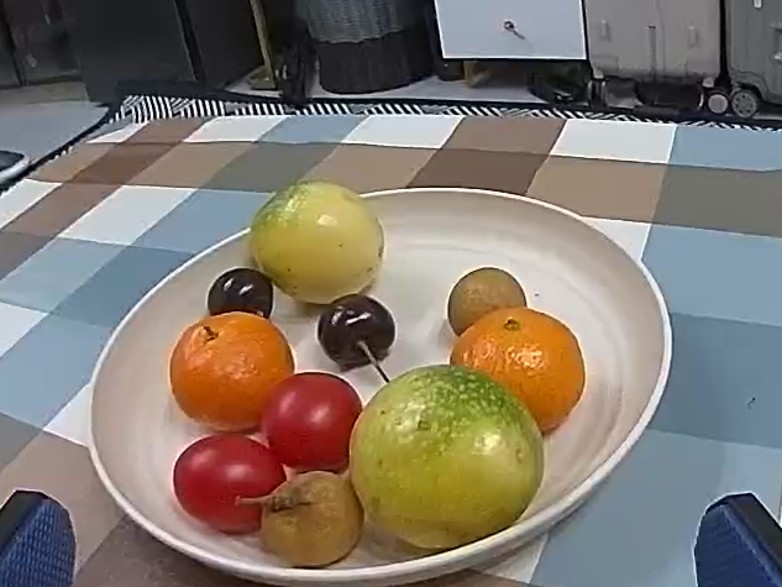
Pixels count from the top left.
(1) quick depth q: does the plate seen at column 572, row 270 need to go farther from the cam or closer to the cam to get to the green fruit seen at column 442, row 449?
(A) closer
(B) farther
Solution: A
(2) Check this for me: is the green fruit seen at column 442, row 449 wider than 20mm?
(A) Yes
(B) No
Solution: A
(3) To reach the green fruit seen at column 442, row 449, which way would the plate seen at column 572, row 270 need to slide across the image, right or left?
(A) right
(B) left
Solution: B
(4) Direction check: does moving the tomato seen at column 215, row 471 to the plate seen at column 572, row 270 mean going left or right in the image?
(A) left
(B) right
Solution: B
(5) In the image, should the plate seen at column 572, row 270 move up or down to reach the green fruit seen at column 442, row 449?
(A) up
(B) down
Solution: B
